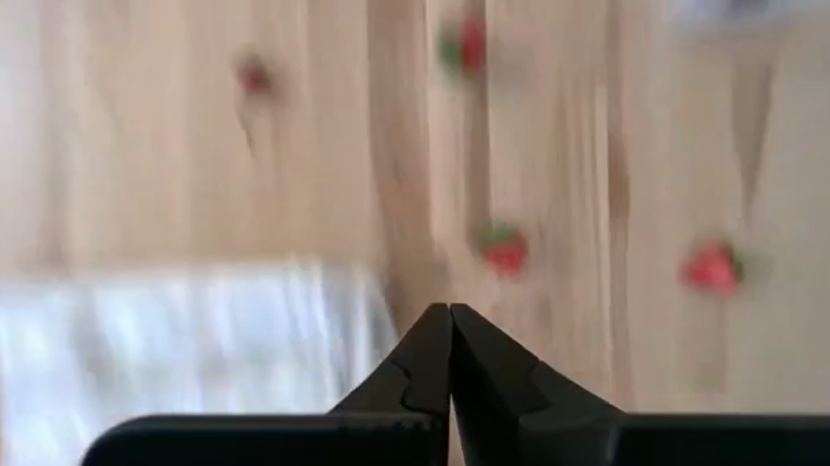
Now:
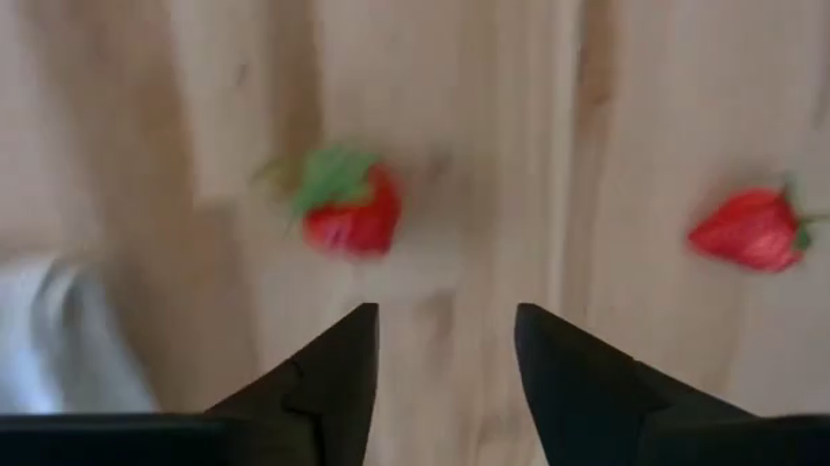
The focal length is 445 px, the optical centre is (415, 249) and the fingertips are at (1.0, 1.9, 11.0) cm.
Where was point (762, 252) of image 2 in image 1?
[718, 276]
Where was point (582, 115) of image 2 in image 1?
[614, 206]
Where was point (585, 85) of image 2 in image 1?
[615, 191]
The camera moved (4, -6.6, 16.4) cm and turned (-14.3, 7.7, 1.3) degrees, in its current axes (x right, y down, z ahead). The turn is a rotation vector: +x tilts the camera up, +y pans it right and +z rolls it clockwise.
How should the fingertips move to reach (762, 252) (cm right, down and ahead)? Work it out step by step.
Same point in image 1: (718, 276)
Lens distortion: small
With the camera's turn undone = (718, 276) rotated by (14.3, -7.7, -1.3) degrees = (641, 160)
Parallax in x = 641 - 762 = -121 px
Pixels from centre = 641 - 415 = 226 px
Depth = (focal length * move right - pixels from centre * move ahead) / parallax = (445 * 4 - 226 * 16.4) / (-121) = (1780 - 3706.4) / (-121) = -1926.4 / (-121) = 15.9 cm
Right of the camera = (x - centre x) * depth / focal length = (762 - 415) * 15.9 / 445 = 12.4 cm
Down from the camera = (y - centre y) * depth / focal length = (252 - 249) * 15.9 / 445 = 0.1 cm
From the fingertips = (right, down, depth) - fingertips = (12.4, 0.1, 15.9) - (1.0, 1.9, 11.0) = (11.4, -1.8, 4.9) cm
Would the fingertips close on that exact spot? no
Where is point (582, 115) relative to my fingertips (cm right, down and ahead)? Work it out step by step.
Same point in image 1: (614, 206)
Lens distortion: small
With the camera's turn undone = (614, 206) rotated by (14.3, -7.7, -1.3) degrees = (552, 90)
Parallax in x = 552 - 582 = -30 px
Pixels from centre = 552 - 415 = 137 px
Depth = (focal length * move right - pixels from centre * move ahead) / parallax = (445 * 4 - 137 * 16.4) / (-30) = (1780 - 2246.8) / (-30) = -466.8 / (-30) = 15.6 cm
Right of the camera = (x - centre x) * depth / focal length = (582 - 415) * 15.6 / 445 = 5.9 cm
Down from the camera = (y - centre y) * depth / focal length = (115 - 249) * 15.6 / 445 = -4.7 cm
From the fingertips = (right, down, depth) - fingertips = (5.9, -4.7, 15.6) - (1.0, 1.9, 11.0) = (4.9, -6.6, 4.6) cm
Would the fingertips close on that exact spot? no
